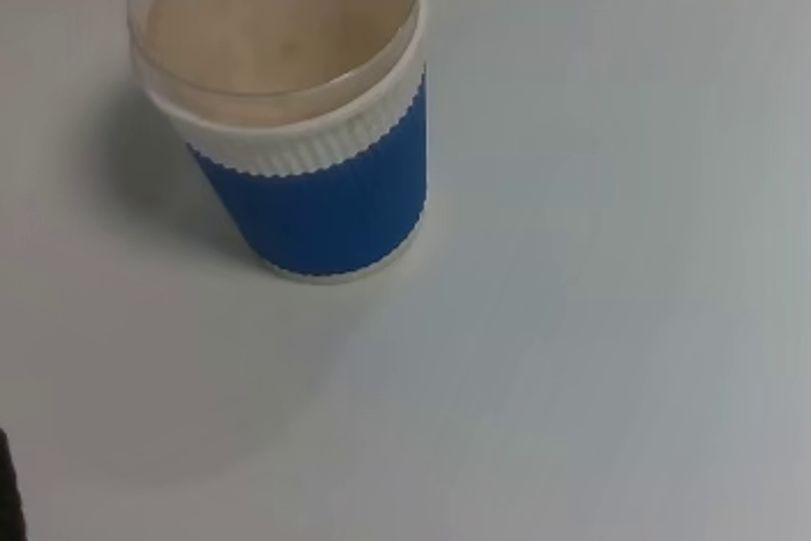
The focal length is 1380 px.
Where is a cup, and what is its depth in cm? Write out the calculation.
Location: (316, 169)
Opposite edges: (141, 84), (422, 84)
Span in pixels = 422 - 141 = 281 px
Real span ≈ 6.8 cm
Distance from the camera = focal length * real span / span in pixels = 1380 * 6.8 / 281 = 33.4 cm
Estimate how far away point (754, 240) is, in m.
0.406
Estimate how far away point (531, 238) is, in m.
0.408
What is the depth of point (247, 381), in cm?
38.0
